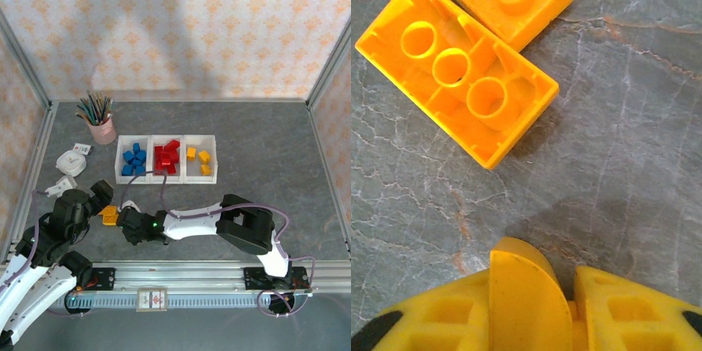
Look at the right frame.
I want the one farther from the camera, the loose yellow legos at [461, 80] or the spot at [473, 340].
The more distant is the loose yellow legos at [461, 80].
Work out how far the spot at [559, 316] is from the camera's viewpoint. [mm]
It's 70 mm away.
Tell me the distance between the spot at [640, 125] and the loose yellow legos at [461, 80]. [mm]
The distance is about 61 mm.
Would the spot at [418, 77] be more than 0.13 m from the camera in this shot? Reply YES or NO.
NO
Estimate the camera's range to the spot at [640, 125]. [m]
0.096 m or so.
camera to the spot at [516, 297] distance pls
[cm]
Roughly 7.0 cm from the viewpoint.
